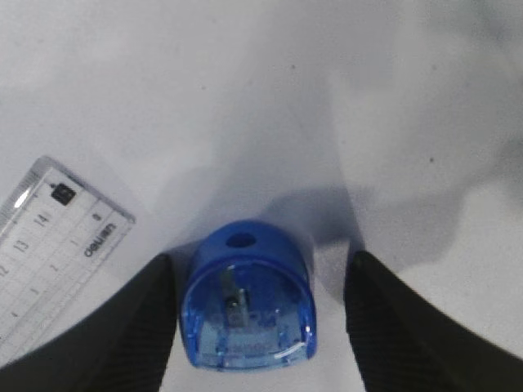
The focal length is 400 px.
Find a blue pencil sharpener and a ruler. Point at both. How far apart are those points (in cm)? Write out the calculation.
Blue pencil sharpener: pixel (248, 316), depth ≈ 10.5 cm
Ruler: pixel (60, 228), depth ≈ 11.4 cm
Difference in the image plane ≈ 5.7 cm
Depth difference = 11.4 - 10.5 = 0.9 cm
Total distance = √(difference in the image plane² + depth difference²) = √(5.7² + 0.9²) = 5.8 cm
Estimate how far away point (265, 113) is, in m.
0.10
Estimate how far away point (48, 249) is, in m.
0.12
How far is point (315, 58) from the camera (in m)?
0.10
